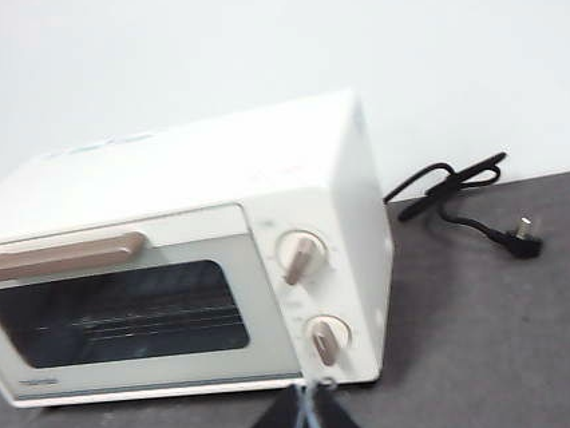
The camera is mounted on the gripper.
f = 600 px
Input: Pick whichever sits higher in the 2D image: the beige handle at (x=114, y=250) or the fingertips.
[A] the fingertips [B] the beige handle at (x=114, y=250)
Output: [B] the beige handle at (x=114, y=250)
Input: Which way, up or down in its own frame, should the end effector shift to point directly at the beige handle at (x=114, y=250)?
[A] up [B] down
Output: [B] down
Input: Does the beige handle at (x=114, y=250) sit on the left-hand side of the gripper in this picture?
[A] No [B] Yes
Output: [B] Yes
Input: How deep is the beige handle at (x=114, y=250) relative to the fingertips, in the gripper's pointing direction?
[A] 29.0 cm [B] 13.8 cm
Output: [A] 29.0 cm
